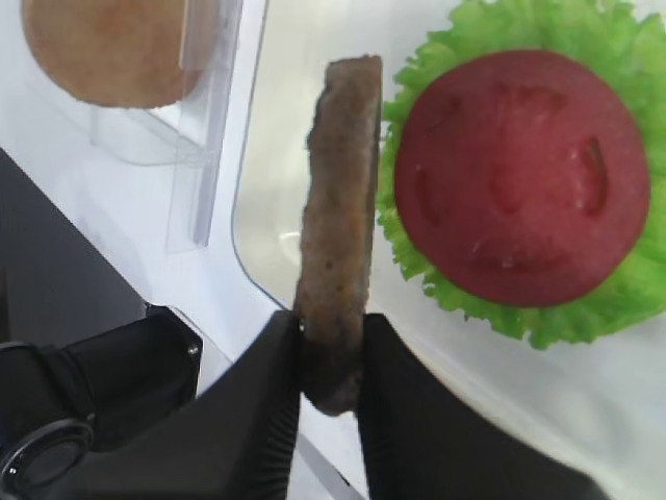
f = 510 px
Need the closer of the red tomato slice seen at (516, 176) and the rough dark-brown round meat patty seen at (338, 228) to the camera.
the rough dark-brown round meat patty
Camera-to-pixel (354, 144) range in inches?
3.9 inches
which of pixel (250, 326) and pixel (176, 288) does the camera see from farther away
pixel (176, 288)
